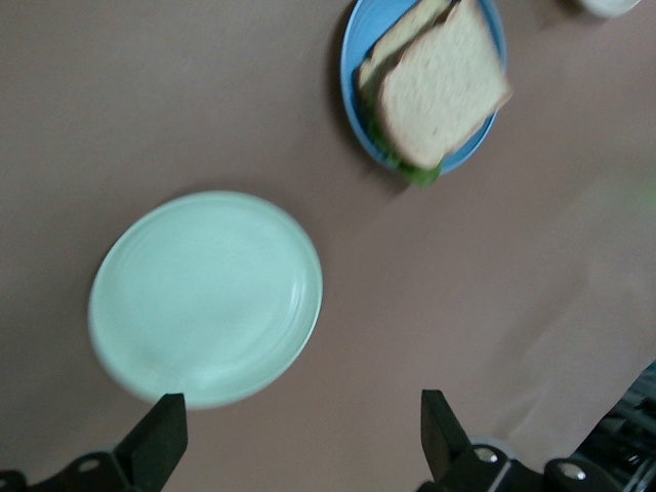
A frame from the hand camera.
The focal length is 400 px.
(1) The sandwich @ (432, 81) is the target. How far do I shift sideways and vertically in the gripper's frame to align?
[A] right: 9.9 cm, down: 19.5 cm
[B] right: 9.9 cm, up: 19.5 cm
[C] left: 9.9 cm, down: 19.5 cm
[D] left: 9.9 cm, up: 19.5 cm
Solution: B
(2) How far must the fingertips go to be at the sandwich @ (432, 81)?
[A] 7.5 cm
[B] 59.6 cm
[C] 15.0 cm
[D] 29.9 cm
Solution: D
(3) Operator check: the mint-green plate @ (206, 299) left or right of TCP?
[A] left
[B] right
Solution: A
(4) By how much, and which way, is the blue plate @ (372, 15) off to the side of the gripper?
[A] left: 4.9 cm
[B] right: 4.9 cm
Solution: B
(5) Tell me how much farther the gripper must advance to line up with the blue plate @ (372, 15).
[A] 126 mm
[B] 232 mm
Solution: B
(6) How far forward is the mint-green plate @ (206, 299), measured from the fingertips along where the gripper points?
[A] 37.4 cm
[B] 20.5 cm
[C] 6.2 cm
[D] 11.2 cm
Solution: B
